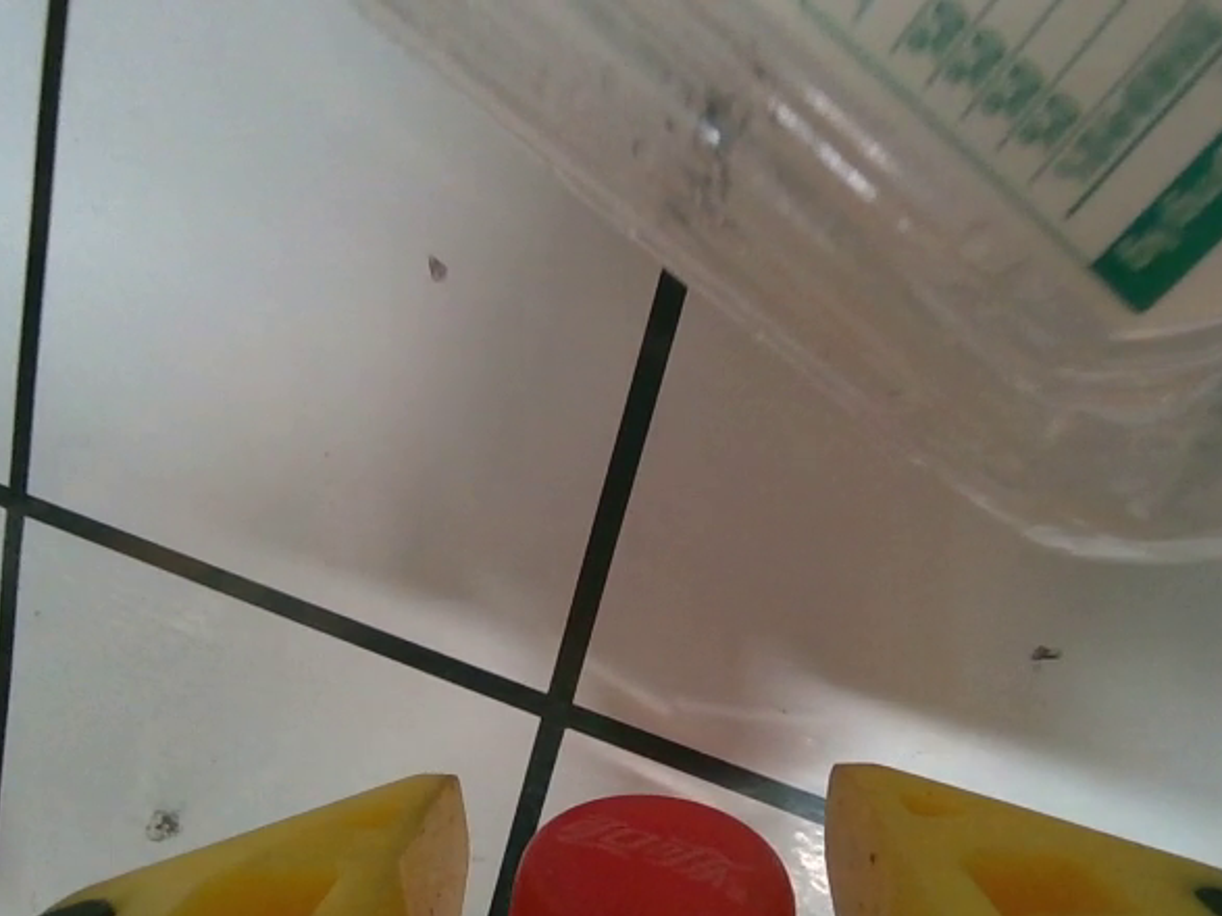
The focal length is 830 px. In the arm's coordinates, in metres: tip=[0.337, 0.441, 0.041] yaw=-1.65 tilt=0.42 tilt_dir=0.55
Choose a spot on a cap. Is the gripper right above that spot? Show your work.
Cap: at (650, 896)
Going straight down, the gripper lands at: (642, 811)
Error right in the picture ~ 0.003 m
Error up in the picture ~ -0.003 m
Picture right, in the arm's axes = (cos(yaw), sin(yaw)) = (cos(-1.65), sin(-1.65)) = (-0.079, -0.997)
Picture up, in the arm's axes = (-sin(yaw), cos(yaw)) = (0.997, -0.079)
Move = error right * picture right + error up * picture up = 0.003 * (-0.079, -0.997) + (-0.003) * (0.997, -0.079) = (-0.003, -0.003) m
New position = tip + move = (0.337, 0.441) + (-0.003, -0.003) = (0.334, 0.438) m
Length of the move = sqrt((-0.003)**2 + (-0.003)**2) = 0.004 m
Lined up (within 0.02 m)? 0.004 < 0.02, so yes
